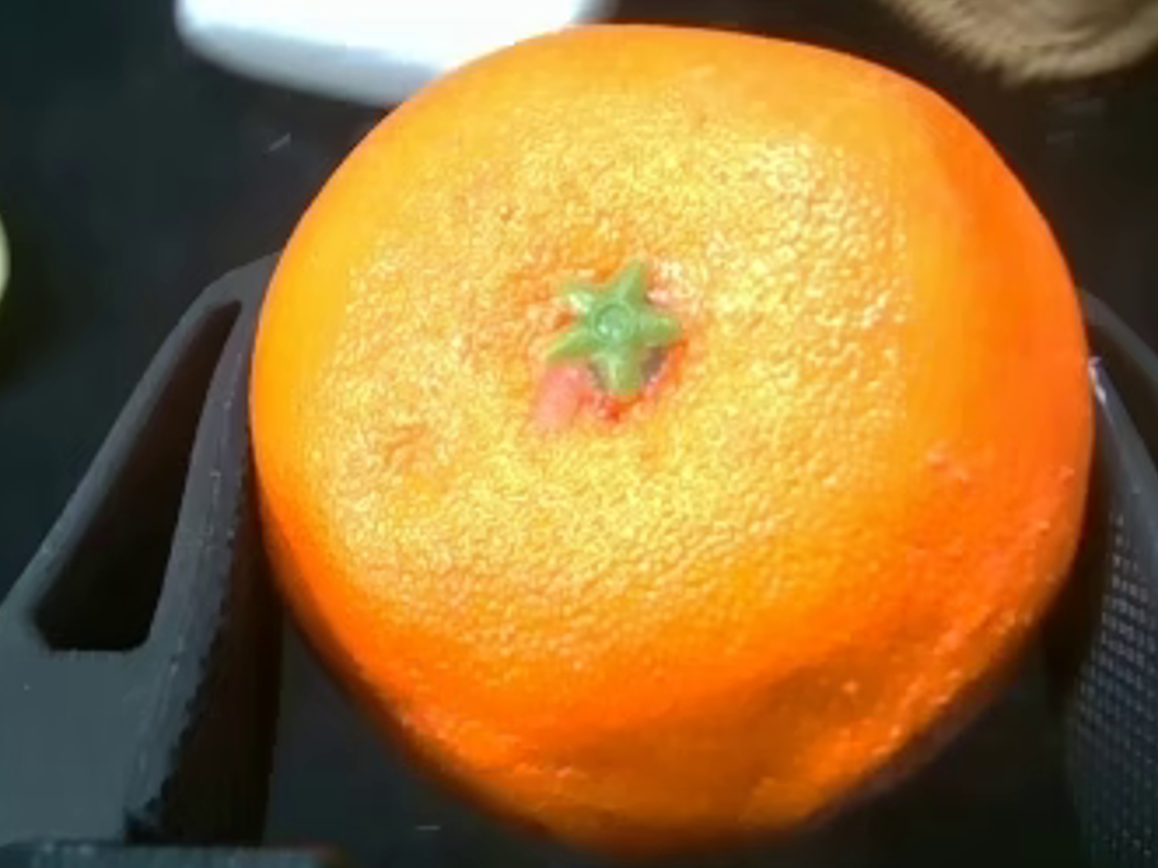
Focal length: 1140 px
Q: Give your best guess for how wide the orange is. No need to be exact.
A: approx. 69 millimeters
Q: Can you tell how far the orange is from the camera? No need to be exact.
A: approx. 86 millimeters
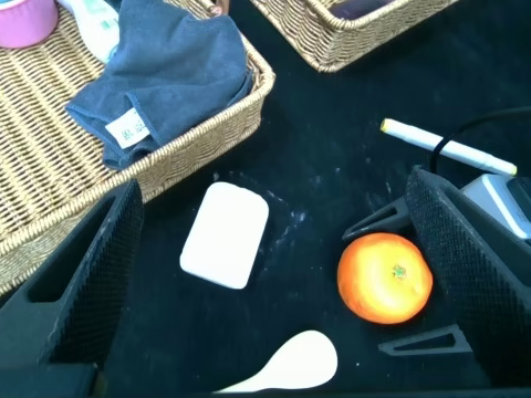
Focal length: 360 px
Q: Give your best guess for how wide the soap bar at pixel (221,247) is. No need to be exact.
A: approx. 57 millimeters
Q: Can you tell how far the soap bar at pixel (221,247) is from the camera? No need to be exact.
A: approx. 301 millimeters
